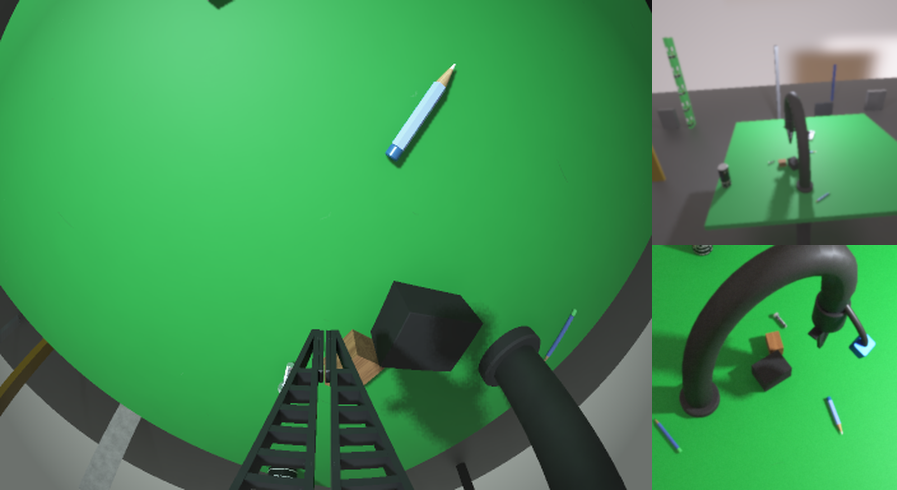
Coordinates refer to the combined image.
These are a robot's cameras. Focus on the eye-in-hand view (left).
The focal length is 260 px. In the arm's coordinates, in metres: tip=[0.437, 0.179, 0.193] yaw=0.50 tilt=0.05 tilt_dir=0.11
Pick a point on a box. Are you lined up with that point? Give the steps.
Box: at (423, 328)
Where the gripper would land: (321, 252)
Error right in the image ≈ 0.074 m
Error up in the image ≈ -0.042 m
Image right, in the arm's axes = (cos(yaw), sin(yaw)) = (cos(0.50), sin(0.50)) = (0.878, 0.479)
Image up, in the arm's axes = (-sin(yaw), cos(yaw)) = (-0.479, 0.878)
Move = error right × image right + error up × image up = 0.074 × (0.878, 0.479) + (-0.042) × (-0.479, 0.878) = (0.085, -0.001) m
Target = tip + move = (0.437, 0.179) + (0.085, -0.001) = (0.522, 0.178) m
Distance to move = √(0.085² + (-0.001)²) = 0.085 m
Lined up (within 0.02 m)? 0.085 ≥ 0.02, so no
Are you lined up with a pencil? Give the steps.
Pencil: at (419, 116)
Where the gripper would land: (321, 252)
Error right in the image ≈ 0.066 m
Error up in the image ≈ 0.103 m
Image right, in the arm's axes = (cos(yaw), sin(yaw)) = (cos(0.50), sin(0.50)) = (0.878, 0.479)
Image up, in the arm's axes = (-sin(yaw), cos(yaw)) = (-0.479, 0.878)
Move = error right × image right + error up × image up = 0.066 × (0.878, 0.479) + 0.103 × (-0.479, 0.878) = (0.009, 0.122) m
Target = tip + move = (0.437, 0.179) + (0.009, 0.122) = (0.446, 0.301) m
Distance to move = √(0.009² + 0.122²) = 0.122 m
Lined up (within 0.02 m)? 0.122 ≥ 0.02, so no
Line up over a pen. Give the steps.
Pen: at (560, 333)
Where the gripper would land: (321, 252)
Error right in the image ≈ 0.347 m
Error up in the image ≈ -0.129 m
Image right, in the arm's axes = (cos(yaw), sin(yaw)) = (cos(0.50), sin(0.50)) = (0.878, 0.479)
Image up, in the arm's axes = (-sin(yaw), cos(yaw)) = (-0.479, 0.878)
Move = error right × image right + error up × image up = 0.347 × (0.878, 0.479) + (-0.129) × (-0.479, 0.878) = (0.366, 0.053) m
Target = tip + move = (0.437, 0.179) + (0.366, 0.053) = (0.803, 0.232) m
Distance to move = √(0.366² + 0.053²) = 0.370 m
Lined up before the move (within 0.02 m)? 0.370 ≥ 0.02, so no
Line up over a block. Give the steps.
Block: at (361, 355)
Where the gripper would land: (321, 252)
Error right in the image ≈ 0.033 m
Error up in the image ≈ -0.079 m
Image right, in the arm's axes = (cos(yaw), sin(yaw)) = (cos(0.50), sin(0.50)) = (0.878, 0.479)
Image up, in the arm's axes = (-sin(yaw), cos(yaw)) = (-0.479, 0.878)
Move = error right × image right + error up × image up = 0.033 × (0.878, 0.479) + (-0.079) × (-0.479, 0.878) = (0.067, -0.054) m
Target = tip + move = (0.437, 0.179) + (0.067, -0.054) = (0.504, 0.125) m
Distance to move = √(0.067² + (-0.054)²) = 0.086 m
Lined up before the move (within 0.02 m)? 0.086 ≥ 0.02, so no
